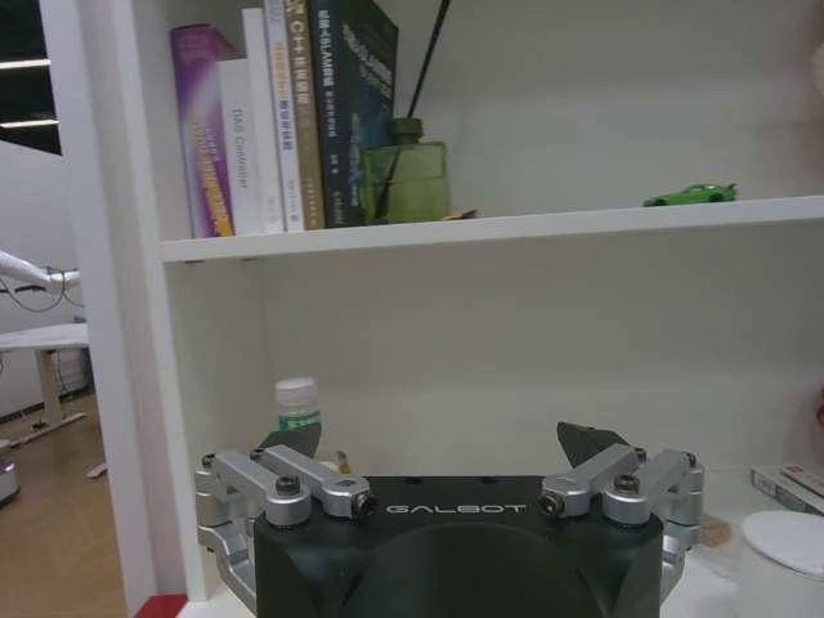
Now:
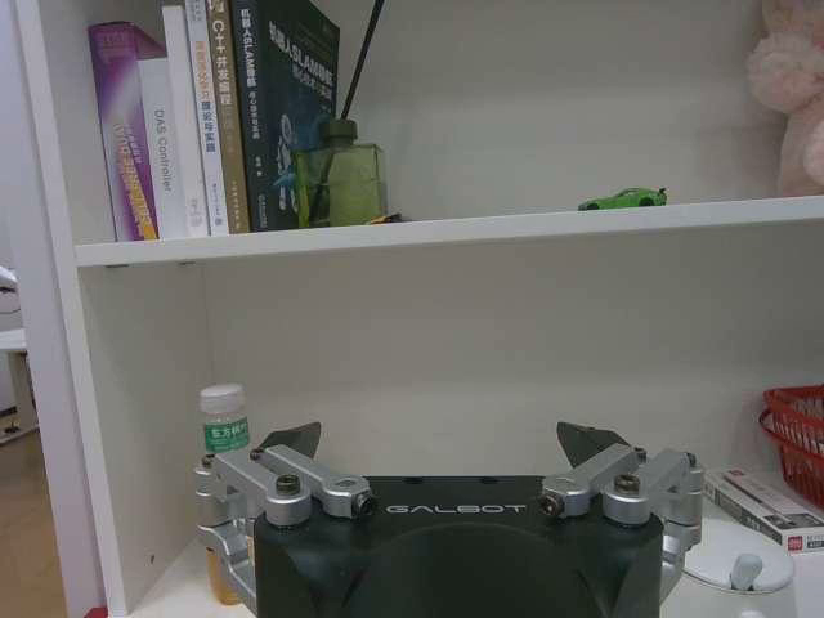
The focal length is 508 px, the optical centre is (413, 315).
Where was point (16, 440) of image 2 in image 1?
[43, 436]
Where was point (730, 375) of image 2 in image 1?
[786, 371]
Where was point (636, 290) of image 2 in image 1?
[691, 286]
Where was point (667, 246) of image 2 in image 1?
[723, 242]
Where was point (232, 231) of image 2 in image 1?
[307, 227]
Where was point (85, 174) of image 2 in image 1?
[168, 172]
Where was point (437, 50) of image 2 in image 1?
[494, 49]
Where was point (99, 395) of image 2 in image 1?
[182, 387]
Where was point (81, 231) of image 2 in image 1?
[166, 227]
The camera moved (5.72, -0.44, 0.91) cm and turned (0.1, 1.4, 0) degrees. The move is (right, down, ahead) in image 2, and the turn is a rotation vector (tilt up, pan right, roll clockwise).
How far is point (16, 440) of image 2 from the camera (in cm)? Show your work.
Same point in image 1: (43, 436)
Lens distortion: small
Without the rotation = (43, 436) rotated by (-0.1, -1.4, 0) degrees = (23, 439)
Parallax in x = 23 − 16 = 7 px, too small to triangulate
Depth by eye ≈ 332.4 cm
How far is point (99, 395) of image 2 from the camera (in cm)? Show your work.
Same point in image 1: (182, 387)
Lens distortion: small
Without the rotation = (182, 387) rotated by (-0.1, -1.4, 0) degrees = (167, 389)
Parallax in x = 167 − 99 = 68 px
Pixels from centre = 167 − 413 = -246 px
Depth = (focal length × move right − pixels from centre × move ahead) ÷ parallax = (508 × 5.72 − (-246) × 0.91) ÷ 68 = (2905.76 − (-223.86)) ÷ 68 = 3129.62 ÷ 68 = 46.0 cm
